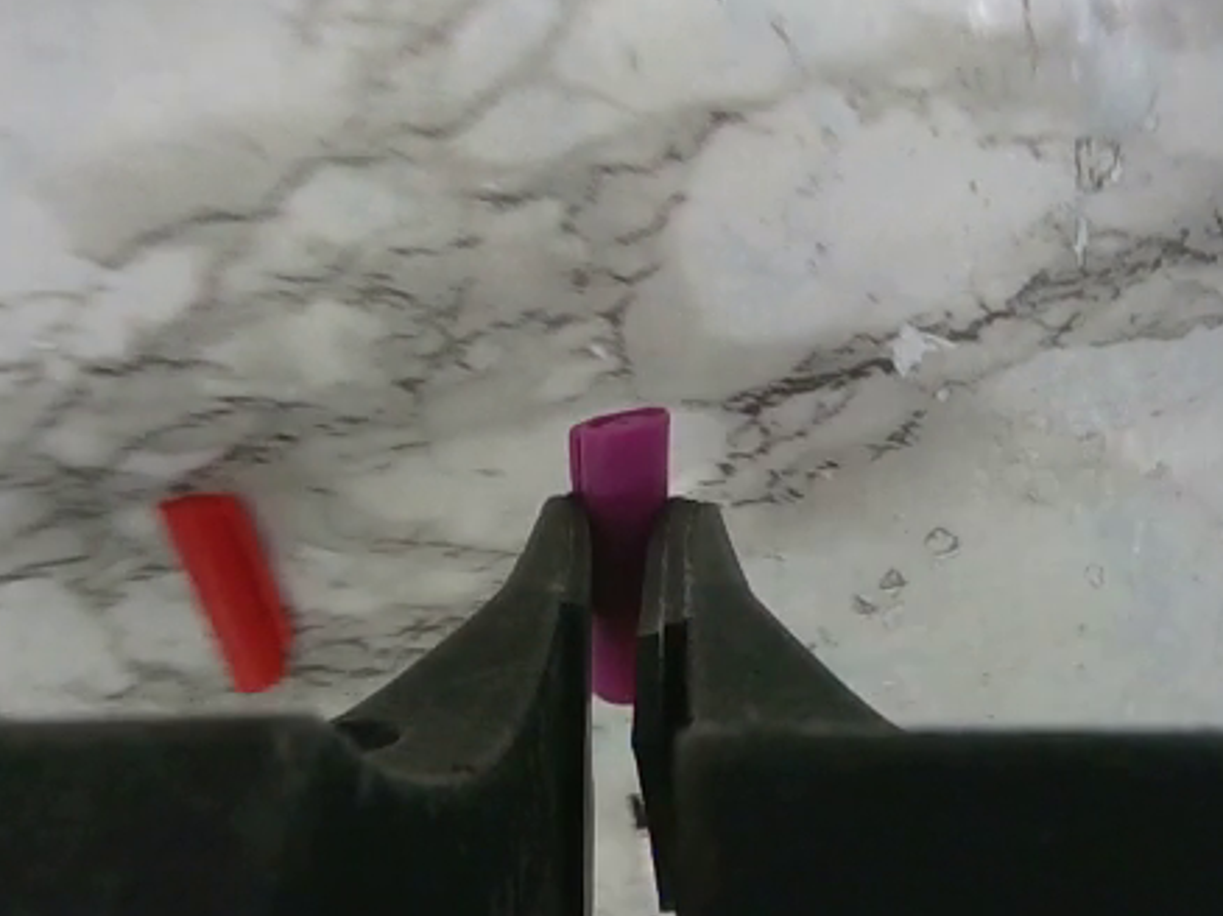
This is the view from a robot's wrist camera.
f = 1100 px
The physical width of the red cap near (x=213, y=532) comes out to 1.4 centimetres.
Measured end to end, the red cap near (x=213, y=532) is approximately 4.1 centimetres.
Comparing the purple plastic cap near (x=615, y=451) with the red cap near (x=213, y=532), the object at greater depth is the red cap.
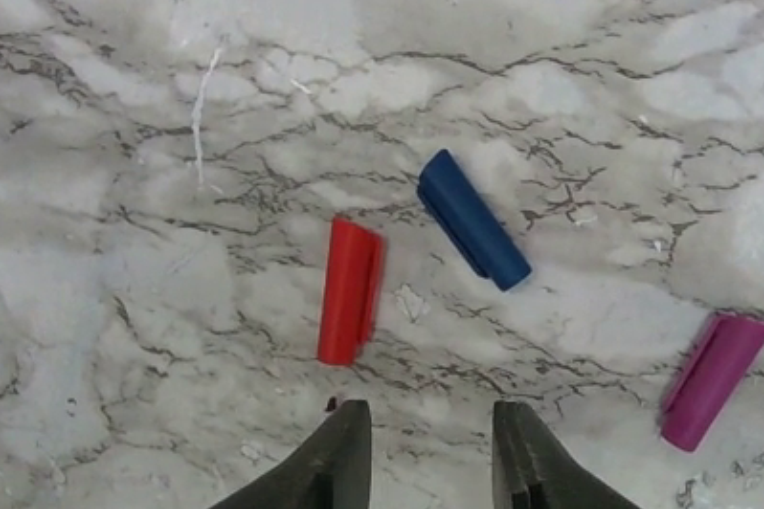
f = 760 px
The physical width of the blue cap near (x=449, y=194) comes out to 1.3 centimetres.
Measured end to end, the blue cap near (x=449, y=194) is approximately 4.1 centimetres.
